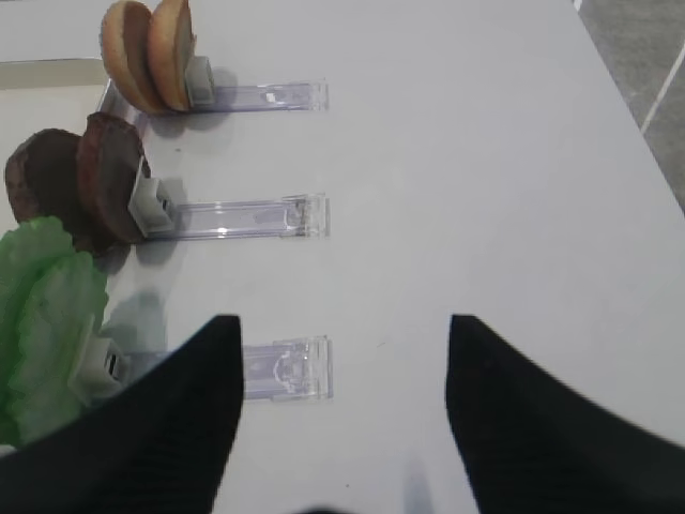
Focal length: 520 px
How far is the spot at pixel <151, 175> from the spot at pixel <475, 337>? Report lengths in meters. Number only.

0.397

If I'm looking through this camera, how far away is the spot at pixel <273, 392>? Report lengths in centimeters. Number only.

33.2

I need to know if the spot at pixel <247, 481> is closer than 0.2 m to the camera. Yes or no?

no

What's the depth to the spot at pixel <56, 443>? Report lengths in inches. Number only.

2.7

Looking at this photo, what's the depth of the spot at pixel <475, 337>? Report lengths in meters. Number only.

0.104

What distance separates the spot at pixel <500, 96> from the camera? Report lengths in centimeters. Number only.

48.9

